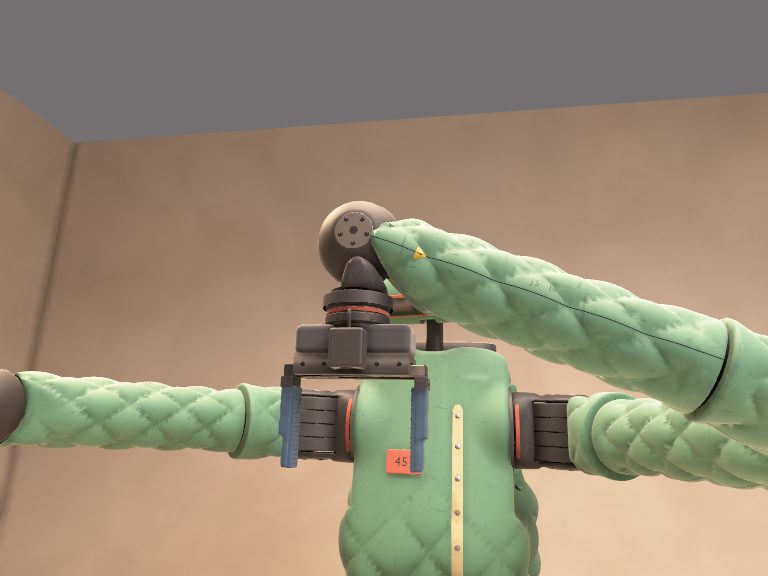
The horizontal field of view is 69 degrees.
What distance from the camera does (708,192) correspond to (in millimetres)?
2184

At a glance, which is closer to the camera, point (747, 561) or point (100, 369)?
point (747, 561)

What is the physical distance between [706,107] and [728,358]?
7.369ft

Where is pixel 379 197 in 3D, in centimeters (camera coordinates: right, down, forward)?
(-2.0, -39.6, 242.8)

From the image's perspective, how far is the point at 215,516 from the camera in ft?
7.16

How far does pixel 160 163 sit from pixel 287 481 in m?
1.61

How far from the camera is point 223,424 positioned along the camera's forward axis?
3.108 ft

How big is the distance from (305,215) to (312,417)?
1553 millimetres

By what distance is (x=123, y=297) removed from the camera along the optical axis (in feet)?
8.26

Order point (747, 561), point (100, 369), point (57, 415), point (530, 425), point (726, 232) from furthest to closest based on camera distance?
1. point (100, 369)
2. point (726, 232)
3. point (747, 561)
4. point (530, 425)
5. point (57, 415)

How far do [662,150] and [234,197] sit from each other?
6.088 feet

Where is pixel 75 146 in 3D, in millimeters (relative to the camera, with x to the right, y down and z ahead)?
(-1558, -715, 2799)

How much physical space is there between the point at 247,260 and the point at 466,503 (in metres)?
1.77

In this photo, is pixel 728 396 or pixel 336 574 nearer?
pixel 728 396

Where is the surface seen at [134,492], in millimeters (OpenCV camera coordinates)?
(-1019, 836, 2264)

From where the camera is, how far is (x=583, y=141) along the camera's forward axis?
233.2cm

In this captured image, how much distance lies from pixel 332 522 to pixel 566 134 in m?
1.84

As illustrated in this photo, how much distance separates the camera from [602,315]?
47.5cm

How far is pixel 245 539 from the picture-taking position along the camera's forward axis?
2.14 meters

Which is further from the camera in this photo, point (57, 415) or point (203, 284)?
point (203, 284)

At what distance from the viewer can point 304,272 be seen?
239.4cm

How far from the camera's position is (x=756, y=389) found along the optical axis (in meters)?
0.45

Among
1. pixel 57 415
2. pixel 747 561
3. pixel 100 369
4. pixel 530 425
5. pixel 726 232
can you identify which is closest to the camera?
pixel 57 415
